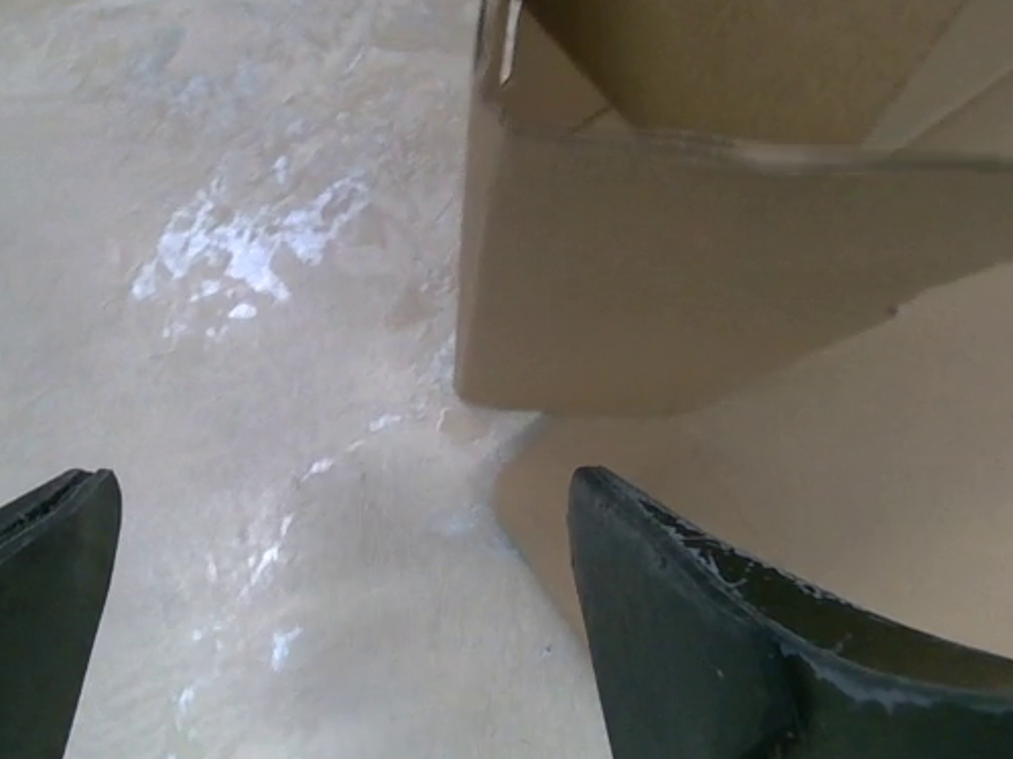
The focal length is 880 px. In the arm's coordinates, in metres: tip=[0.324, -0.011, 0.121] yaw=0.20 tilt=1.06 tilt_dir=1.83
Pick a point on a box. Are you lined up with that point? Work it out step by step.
Box: pixel (955, 451)
Spot straight below the gripper: (394, 514)
Gap right in the image ≈ 0.156 m
Gap up in the image ≈ 0.016 m
Image right, in the arm's axes = (cos(yaw), sin(yaw)) = (cos(0.20), sin(0.20)) = (0.980, 0.199)
Image up, in the arm's axes = (-sin(yaw), cos(yaw)) = (-0.199, 0.980)
Move = gap right × image right + gap up × image up = 0.156 × (0.980, 0.199) + 0.016 × (-0.199, 0.980) = (0.150, 0.047) m
Target = tip + move = (0.324, -0.011) + (0.150, 0.047) = (0.474, 0.036) m
Length of the move = √(0.150² + 0.047²) = 0.157 m
Lined up (within 0.02 m)? 0.157 ≥ 0.02, so no
